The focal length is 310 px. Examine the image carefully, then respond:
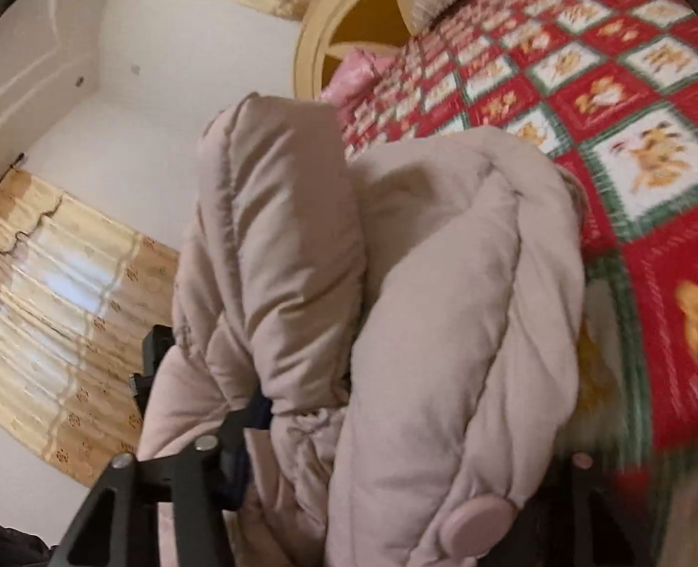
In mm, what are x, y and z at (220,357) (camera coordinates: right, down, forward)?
(-47, 27, 101)

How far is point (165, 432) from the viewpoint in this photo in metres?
0.092

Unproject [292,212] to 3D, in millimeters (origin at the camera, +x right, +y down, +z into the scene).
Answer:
(-16, -21, 85)

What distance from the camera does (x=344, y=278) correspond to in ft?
0.304

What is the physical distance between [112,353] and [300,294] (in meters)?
1.835

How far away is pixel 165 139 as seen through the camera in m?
1.806

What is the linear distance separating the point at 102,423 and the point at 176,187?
157.0 centimetres

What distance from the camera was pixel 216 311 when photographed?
0.106m

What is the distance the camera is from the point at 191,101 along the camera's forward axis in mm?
1768

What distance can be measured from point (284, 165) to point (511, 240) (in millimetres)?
68

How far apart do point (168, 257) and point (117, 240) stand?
39.5 cm

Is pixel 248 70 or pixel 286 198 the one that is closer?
pixel 286 198

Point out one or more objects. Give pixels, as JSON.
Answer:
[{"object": "jacket", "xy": [406, 292]}]

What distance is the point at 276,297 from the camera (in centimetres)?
8.6

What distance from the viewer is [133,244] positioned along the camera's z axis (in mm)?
1531

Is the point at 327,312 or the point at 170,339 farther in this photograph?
the point at 170,339

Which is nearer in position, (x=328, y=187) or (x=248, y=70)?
(x=328, y=187)

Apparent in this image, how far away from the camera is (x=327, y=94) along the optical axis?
119.3 centimetres
